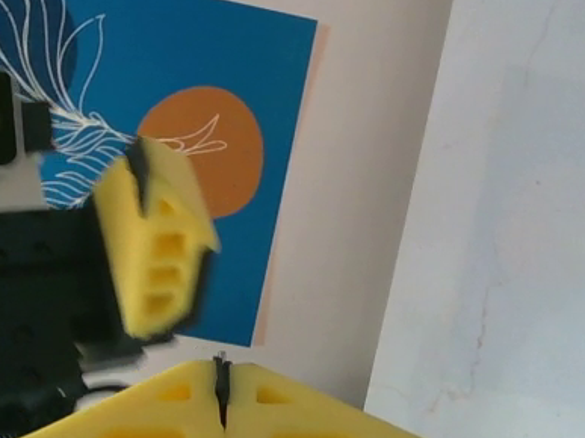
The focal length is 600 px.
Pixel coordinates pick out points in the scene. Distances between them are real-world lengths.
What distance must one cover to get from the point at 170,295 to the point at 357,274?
592mm

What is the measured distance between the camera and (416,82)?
750mm

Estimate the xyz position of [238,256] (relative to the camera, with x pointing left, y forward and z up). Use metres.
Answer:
(0.068, 0.735, -0.045)

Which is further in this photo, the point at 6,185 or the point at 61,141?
the point at 61,141

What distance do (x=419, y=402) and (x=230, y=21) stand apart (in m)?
0.47

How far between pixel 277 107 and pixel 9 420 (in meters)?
0.56

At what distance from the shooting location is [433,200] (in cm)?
62.6

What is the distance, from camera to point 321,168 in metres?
0.74

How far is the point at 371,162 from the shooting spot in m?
0.75

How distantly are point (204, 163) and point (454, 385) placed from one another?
370 mm

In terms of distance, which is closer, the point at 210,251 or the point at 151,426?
the point at 151,426

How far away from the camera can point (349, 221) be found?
2.474 ft

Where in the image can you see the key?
(219,363)

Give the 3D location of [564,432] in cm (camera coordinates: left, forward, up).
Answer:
(-16.2, 38.7, -12.8)

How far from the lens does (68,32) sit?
0.67m

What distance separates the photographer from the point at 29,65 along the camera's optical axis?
66.3cm

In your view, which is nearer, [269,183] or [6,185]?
[6,185]

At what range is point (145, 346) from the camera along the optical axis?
0.20 meters
